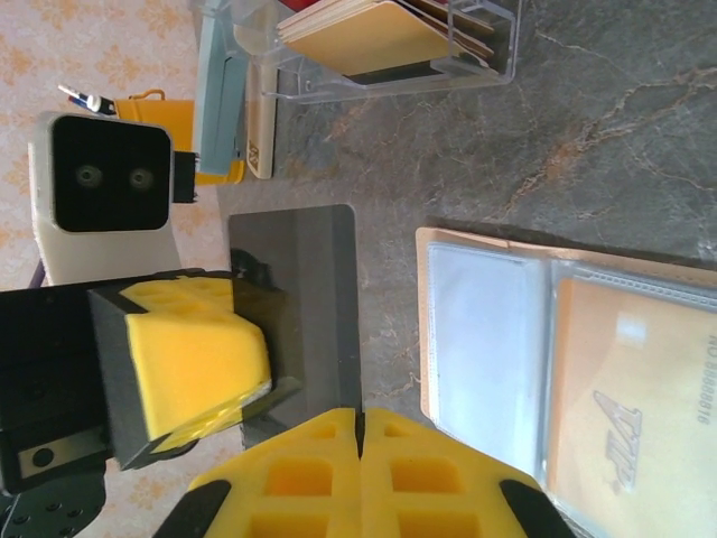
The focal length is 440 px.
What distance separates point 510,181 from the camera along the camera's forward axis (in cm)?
17.2

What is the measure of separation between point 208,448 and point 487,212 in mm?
674

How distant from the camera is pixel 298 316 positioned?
10.6cm

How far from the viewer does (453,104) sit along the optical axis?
191mm

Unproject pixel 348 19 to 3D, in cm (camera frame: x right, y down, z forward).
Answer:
(-0.5, -8.7, 15.4)

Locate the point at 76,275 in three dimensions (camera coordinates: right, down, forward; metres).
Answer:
(-0.104, 0.004, 0.158)

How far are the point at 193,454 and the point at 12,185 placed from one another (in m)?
0.456

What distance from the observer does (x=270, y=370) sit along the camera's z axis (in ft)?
0.382

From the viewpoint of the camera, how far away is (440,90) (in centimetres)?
19.6

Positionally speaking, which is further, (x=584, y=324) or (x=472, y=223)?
(x=472, y=223)

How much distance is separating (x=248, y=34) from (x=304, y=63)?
0.055 meters

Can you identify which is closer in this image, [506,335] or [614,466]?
[614,466]

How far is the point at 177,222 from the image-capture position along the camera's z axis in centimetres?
62.4

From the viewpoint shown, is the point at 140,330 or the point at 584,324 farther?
the point at 584,324

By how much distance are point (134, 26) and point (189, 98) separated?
107mm

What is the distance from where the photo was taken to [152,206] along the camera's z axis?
17.2cm

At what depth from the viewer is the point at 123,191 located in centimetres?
16.4

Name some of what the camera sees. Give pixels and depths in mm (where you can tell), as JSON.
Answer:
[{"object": "dark grey credit card", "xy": [297, 303], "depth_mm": 106}, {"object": "clear plastic tray", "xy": [493, 50]}, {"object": "tan card", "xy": [634, 415], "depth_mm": 133}, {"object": "upright blue-grey block", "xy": [219, 90], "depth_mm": 340}]
